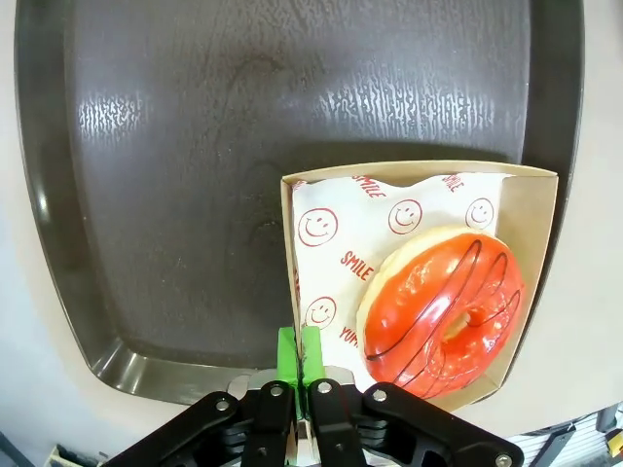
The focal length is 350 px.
Input: Looking from the camera, how much further away is the spot at pixel (193, 294) than the spot at pixel (446, 157)?
Output: 4 cm.
Input: Find the distance between the spot at pixel (512, 94) and the spot at pixel (446, 157).
Output: 5 cm.
Input: Work out how far the red donut @ (443, 311) is from the camera's viewpoint.
Output: 15 cm.
Input: depth from camera for the spot at pixel (188, 68)
Output: 15 cm.
